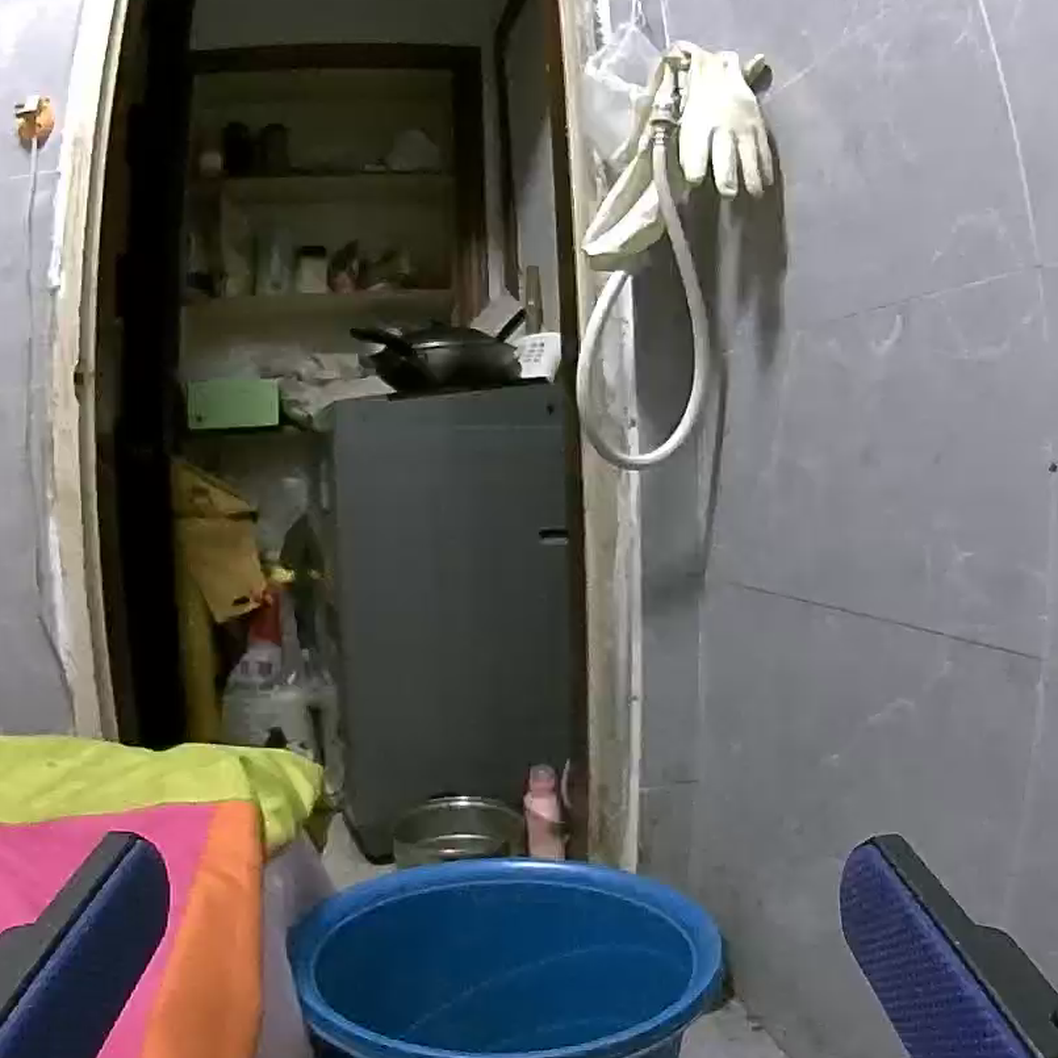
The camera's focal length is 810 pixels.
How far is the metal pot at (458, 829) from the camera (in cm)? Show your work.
True size: about 22.5 cm
Edge pixels: (393, 834), (523, 822)
Size in the image = sqrt((523 - 393)^2 + (834 - 822)^2) = 131 px
Depth = focal length * true size / size in the image = 810 * 22.5 / 131 = 139.1 cm
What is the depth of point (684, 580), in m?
1.085
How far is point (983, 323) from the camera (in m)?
0.532
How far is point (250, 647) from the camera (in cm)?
188.5
